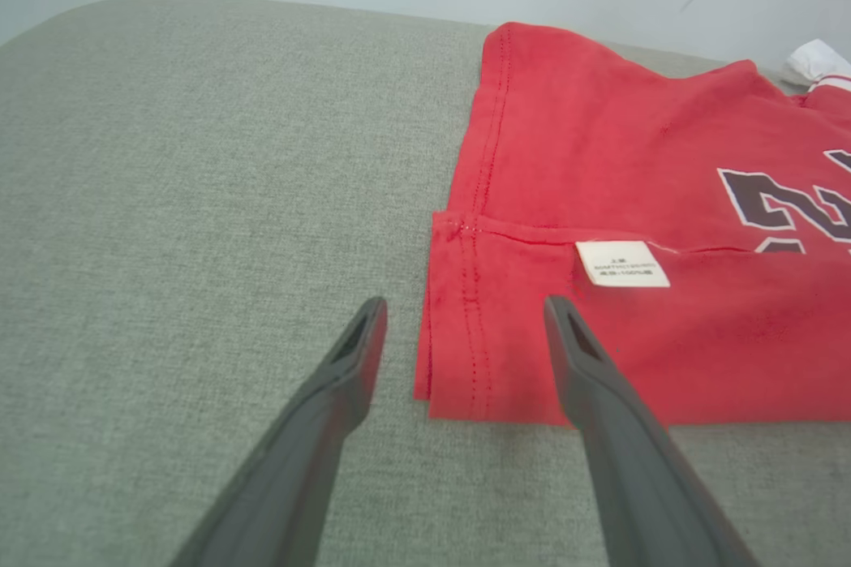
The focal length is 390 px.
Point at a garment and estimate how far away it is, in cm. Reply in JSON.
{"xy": [812, 322], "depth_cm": 15.1}
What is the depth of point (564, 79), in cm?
22.2
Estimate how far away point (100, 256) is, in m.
0.149
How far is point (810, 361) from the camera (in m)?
0.144
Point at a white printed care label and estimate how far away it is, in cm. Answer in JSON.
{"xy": [621, 265], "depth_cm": 15.2}
